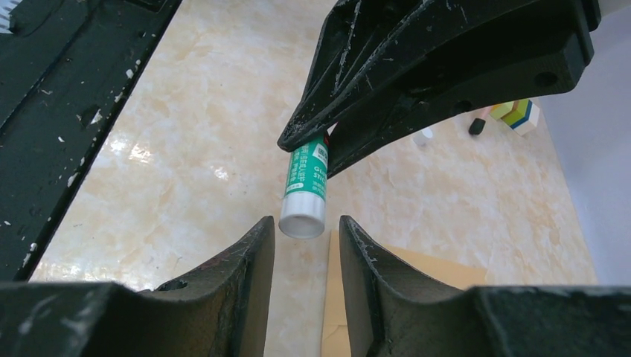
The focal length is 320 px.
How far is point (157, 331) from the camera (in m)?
0.041
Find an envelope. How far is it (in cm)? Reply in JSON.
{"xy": [458, 275], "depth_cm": 39.1}
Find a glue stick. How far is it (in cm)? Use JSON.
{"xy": [303, 212], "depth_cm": 13.0}
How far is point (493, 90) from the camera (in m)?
0.134
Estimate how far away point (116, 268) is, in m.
0.251
